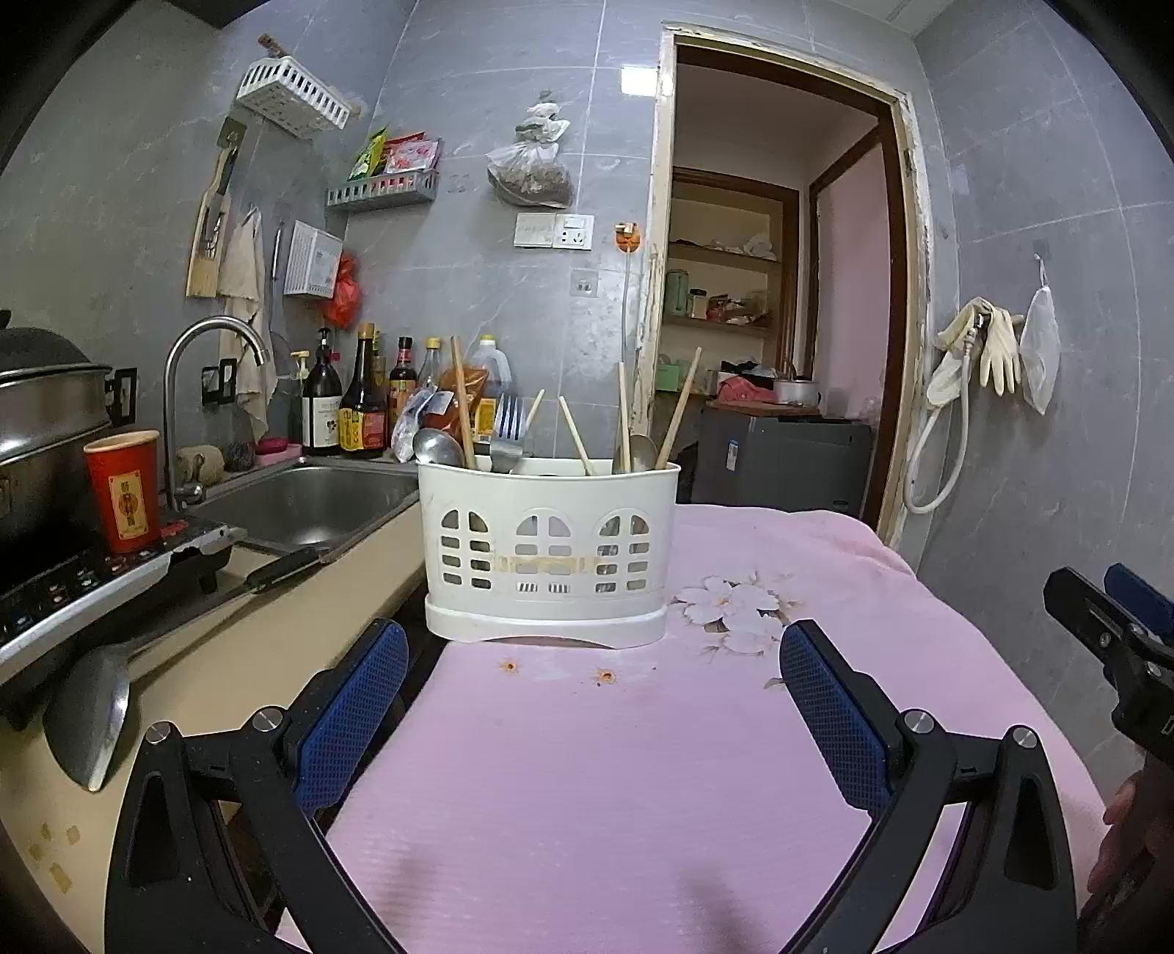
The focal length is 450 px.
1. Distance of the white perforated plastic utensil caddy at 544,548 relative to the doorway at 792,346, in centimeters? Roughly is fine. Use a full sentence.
The distance of the doorway at 792,346 from the white perforated plastic utensil caddy at 544,548 is about 216 cm.
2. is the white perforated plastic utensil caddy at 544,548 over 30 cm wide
nope
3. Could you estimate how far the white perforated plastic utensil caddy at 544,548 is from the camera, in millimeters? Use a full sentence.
Relative to the camera, the white perforated plastic utensil caddy at 544,548 sits at a depth of 292 mm.
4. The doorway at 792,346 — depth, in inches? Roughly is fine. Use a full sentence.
The doorway at 792,346 appears at a camera distance of 79 in.
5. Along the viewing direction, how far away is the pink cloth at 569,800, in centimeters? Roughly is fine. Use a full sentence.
The distance between the lens and the pink cloth at 569,800 is 18 cm.
